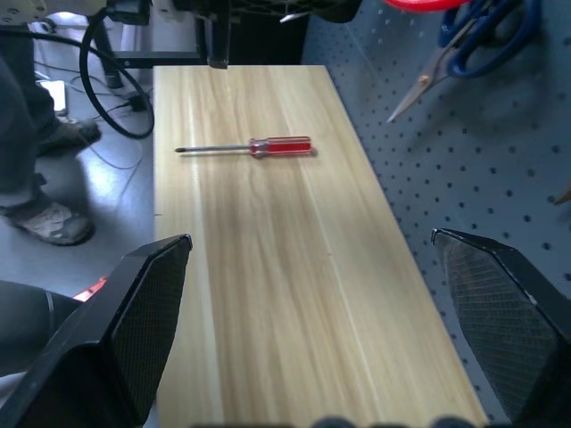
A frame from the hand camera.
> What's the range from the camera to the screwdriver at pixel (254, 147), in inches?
18.1
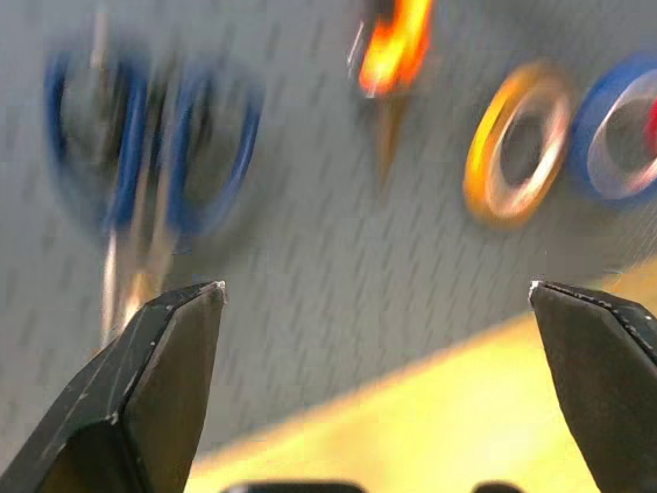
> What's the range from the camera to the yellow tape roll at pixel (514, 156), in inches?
13.6
